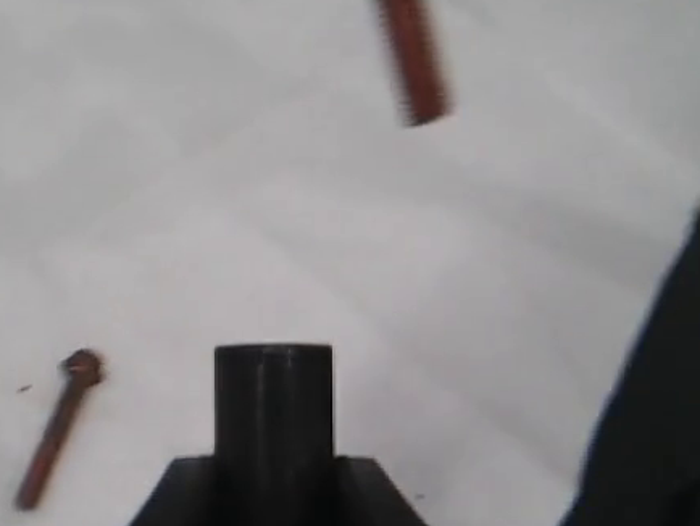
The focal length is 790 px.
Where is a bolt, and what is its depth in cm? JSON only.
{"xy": [86, 370], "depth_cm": 35.8}
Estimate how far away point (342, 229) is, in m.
0.474
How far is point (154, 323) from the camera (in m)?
0.395
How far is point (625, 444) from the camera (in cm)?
45.6
